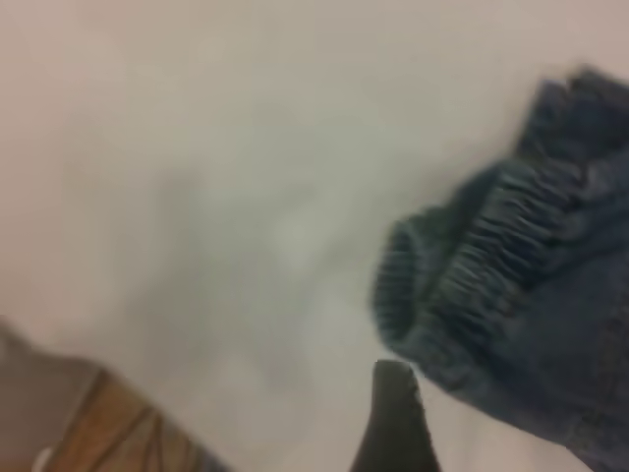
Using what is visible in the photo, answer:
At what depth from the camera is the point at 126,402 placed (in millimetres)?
460

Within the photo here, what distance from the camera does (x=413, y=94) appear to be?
0.41m

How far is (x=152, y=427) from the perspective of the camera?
45.5 cm

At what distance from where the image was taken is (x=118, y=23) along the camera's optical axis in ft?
1.51

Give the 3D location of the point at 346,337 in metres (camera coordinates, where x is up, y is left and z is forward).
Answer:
(-0.067, -0.026, 0.412)

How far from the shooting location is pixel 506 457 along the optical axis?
1.252 feet

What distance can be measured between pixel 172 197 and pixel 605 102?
0.984ft

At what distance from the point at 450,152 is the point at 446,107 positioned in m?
0.03

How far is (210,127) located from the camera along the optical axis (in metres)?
0.45

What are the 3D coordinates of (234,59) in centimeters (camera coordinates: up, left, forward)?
(13.3, 5.5, 43.9)

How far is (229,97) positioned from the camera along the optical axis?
0.44 metres

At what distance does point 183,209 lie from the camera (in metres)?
0.45

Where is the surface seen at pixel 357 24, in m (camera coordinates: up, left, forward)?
(0.150, -0.033, 0.415)

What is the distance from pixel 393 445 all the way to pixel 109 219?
41.4cm

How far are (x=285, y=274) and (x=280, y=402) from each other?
3.56 inches

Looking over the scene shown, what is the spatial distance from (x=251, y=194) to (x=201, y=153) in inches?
1.94

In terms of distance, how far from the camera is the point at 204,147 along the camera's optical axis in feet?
1.46

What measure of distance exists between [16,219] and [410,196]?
0.31 metres
